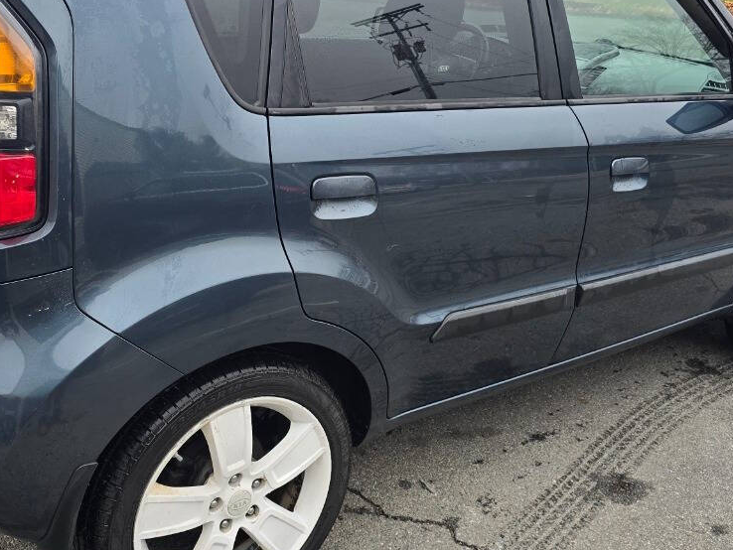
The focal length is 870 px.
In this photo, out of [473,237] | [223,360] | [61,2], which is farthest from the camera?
[473,237]

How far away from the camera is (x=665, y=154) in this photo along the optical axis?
2895 mm

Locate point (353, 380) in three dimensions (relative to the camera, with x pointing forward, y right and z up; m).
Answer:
(2.46, -0.04, -0.30)

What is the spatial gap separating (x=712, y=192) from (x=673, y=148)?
0.31 m

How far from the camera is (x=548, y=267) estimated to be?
2.74 m

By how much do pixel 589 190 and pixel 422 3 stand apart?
31.0 inches

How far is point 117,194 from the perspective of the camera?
5.98ft

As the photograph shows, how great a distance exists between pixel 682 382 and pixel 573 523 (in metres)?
1.20

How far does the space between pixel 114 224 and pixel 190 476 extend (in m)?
0.73

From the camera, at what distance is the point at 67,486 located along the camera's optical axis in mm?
1902

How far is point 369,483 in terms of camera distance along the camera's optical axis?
2942mm

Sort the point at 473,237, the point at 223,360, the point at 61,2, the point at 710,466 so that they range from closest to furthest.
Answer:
1. the point at 61,2
2. the point at 223,360
3. the point at 473,237
4. the point at 710,466

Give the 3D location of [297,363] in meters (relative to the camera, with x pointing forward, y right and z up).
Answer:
(2.27, -0.18, -0.23)

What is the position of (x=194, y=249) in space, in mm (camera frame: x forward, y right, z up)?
(1943, -391, 58)

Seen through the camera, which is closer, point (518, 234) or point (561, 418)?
point (518, 234)

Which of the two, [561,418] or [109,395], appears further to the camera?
[561,418]

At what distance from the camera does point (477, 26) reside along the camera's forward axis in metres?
2.51

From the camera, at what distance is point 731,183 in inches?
125

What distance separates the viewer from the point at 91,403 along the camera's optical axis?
6.06 feet

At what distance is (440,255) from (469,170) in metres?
0.25

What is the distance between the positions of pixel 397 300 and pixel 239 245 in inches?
21.6

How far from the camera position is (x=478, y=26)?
2.52 meters
